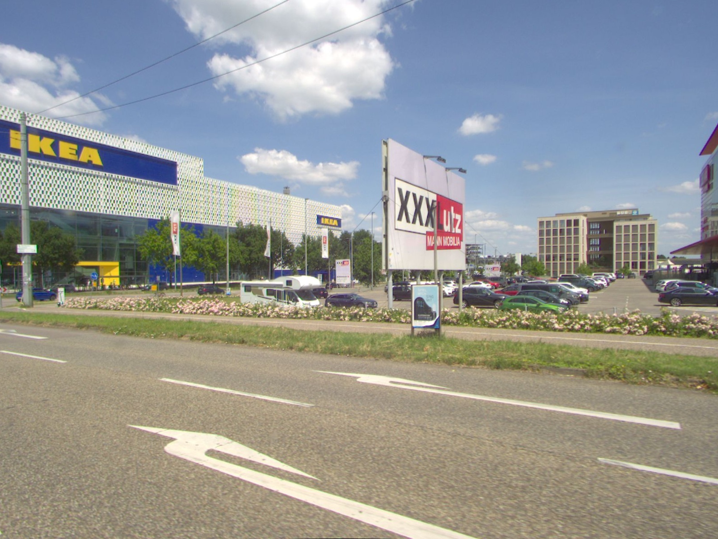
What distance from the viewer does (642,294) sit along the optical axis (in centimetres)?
5361

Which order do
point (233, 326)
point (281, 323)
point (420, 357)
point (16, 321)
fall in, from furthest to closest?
point (16, 321) → point (281, 323) → point (233, 326) → point (420, 357)

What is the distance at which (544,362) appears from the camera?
24.4 feet

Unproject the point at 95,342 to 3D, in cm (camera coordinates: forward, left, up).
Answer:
(1101, 677, -180)

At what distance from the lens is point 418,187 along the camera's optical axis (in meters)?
16.8

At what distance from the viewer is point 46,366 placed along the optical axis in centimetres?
775

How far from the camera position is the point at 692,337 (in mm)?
10513

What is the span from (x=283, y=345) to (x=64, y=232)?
73.4m

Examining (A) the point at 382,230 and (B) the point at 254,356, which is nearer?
(B) the point at 254,356

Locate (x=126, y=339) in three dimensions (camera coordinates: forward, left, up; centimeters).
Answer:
(1165, 631, -182)

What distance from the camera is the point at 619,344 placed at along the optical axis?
9.35 metres

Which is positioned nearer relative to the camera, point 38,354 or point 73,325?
point 38,354

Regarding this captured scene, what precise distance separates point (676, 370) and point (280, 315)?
12.9 meters

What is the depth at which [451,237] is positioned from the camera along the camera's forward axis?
65.4 feet

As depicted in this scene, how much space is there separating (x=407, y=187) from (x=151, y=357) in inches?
410

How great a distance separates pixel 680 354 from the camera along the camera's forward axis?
8179 mm

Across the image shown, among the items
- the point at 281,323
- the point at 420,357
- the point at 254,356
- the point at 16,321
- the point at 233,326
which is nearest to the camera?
the point at 420,357

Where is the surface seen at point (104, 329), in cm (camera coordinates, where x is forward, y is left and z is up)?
(1375, 816, -185)

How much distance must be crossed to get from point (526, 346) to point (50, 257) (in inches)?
3091

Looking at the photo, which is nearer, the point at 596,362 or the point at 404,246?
the point at 596,362

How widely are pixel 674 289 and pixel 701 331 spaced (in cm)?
3847

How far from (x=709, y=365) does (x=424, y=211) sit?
37.4ft

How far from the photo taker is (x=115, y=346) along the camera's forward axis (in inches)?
405
